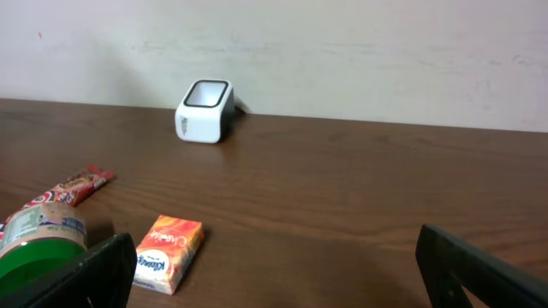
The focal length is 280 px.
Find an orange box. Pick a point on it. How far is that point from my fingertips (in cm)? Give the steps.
Where the fingertips would meet: pixel (270, 254), depth ≈ 9.5 cm
Orange box: pixel (168, 246), depth ≈ 27.3 cm
Ahead = object depth - fingertip depth = 27.3 - 9.5 = 17.8 cm
Right of the fingertips ≈ -10.2 cm
Down from the fingertips ≈ 5.8 cm
Distance = sqrt(ahead^2 + right^2 + down^2) = sqrt(17.8^2 + (-10.2)^2 + 5.8^2) = 21.3 cm
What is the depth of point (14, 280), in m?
0.22
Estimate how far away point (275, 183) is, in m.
0.41
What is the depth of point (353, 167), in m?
0.44
